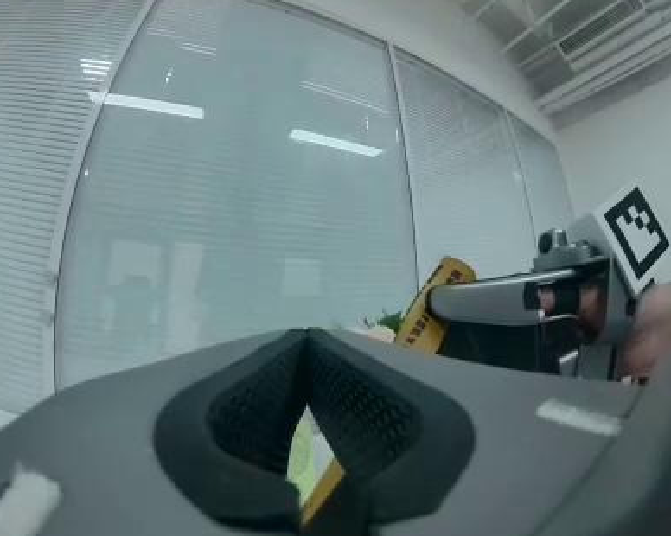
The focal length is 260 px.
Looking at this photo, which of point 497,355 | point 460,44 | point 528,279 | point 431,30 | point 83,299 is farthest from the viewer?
point 460,44

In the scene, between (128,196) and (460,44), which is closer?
(128,196)

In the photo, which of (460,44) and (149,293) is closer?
(149,293)

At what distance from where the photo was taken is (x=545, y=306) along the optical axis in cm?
15.7

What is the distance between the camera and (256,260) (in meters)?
0.687

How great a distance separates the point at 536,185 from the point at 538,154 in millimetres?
388

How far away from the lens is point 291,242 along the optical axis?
734 millimetres

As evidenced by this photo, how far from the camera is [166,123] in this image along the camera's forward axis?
22.33 inches

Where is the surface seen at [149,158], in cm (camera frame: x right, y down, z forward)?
(-49.8, -27.0, 55.1)

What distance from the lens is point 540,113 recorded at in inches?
76.14

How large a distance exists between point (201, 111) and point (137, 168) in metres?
0.255

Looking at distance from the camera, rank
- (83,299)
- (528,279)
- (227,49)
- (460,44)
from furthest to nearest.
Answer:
1. (460,44)
2. (227,49)
3. (83,299)
4. (528,279)

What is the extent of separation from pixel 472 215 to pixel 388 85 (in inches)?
28.29

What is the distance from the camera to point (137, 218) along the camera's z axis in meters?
0.544

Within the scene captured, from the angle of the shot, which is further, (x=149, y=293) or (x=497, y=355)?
(x=149, y=293)

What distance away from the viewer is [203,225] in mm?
623

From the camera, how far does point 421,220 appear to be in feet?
3.201

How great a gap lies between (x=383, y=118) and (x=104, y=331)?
45.57 inches

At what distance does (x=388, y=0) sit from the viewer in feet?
3.452

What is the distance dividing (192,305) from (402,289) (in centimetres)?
65.2

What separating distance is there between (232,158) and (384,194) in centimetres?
53.5

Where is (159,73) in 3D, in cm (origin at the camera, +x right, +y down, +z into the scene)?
(-54.2, -56.8, 54.4)

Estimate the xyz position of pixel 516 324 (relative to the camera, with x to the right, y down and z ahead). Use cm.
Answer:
(12.6, 4.5, 17.2)
